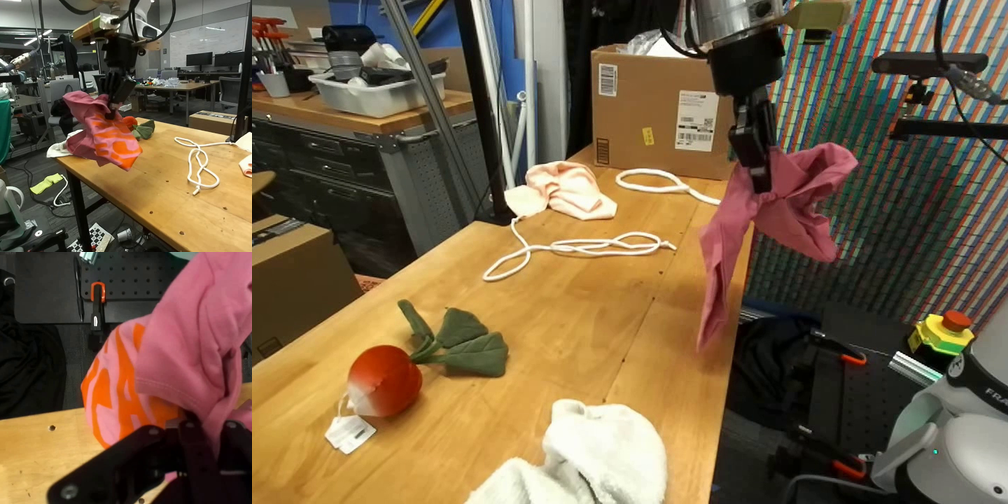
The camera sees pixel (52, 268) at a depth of 22 inches.
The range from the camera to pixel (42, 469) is 16 inches.
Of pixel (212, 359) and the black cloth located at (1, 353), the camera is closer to pixel (212, 359).
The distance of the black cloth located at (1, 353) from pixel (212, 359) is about 51 inches.
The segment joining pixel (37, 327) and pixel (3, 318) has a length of 7 inches.
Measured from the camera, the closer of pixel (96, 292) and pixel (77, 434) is pixel (77, 434).
